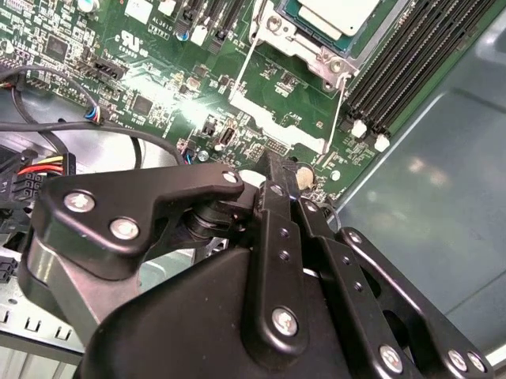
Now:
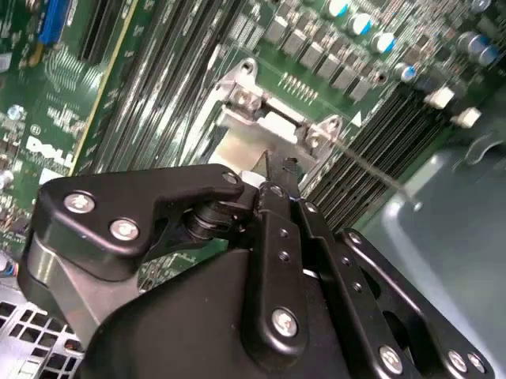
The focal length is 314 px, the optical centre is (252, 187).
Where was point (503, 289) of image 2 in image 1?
out of view
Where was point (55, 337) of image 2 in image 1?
hidden
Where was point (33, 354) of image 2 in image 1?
hidden
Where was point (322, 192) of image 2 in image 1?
[416, 20]
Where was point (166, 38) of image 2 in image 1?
out of view
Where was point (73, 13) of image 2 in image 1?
out of view
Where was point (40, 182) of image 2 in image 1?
[126, 12]
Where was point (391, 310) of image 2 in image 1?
on the gripper
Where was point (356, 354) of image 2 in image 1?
on the gripper
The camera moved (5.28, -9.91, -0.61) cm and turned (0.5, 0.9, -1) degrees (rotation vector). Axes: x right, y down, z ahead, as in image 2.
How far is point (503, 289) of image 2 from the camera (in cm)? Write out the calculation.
In image 1: out of view, so can't triangulate
Estimated depth ≈ 12.6 cm
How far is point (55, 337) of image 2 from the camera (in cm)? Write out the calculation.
In image 1: hidden, so can't triangulate
Estimated depth ≈ 24.8 cm
